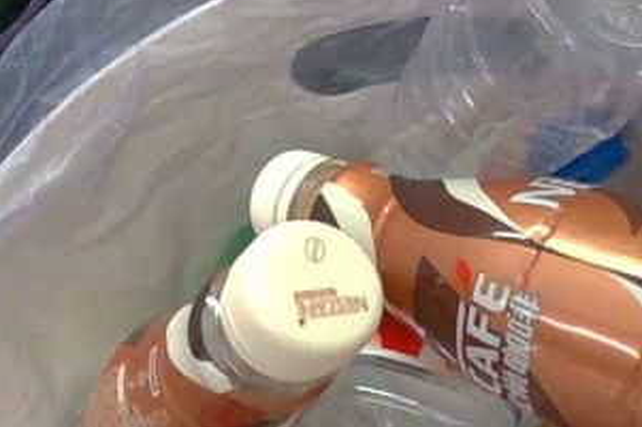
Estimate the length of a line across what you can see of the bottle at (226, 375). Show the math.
Physical size ≈ 4.6 cm
Edges: (154, 321), (294, 426)
Apparent size = √((294 - 154)² + (426 - 321)²) = 175 px
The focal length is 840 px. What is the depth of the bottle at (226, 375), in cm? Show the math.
Depth = focal length × physical size / apparent size = 840 × 4.6 / 175 = 22.1 cm
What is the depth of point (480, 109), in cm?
20.9
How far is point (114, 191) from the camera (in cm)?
27.6
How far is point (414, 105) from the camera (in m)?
0.229
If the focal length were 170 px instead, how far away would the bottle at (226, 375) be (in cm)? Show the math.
Depth = focal length × physical size / apparent size = 170 × 4.6 / 175 = 4.5 cm
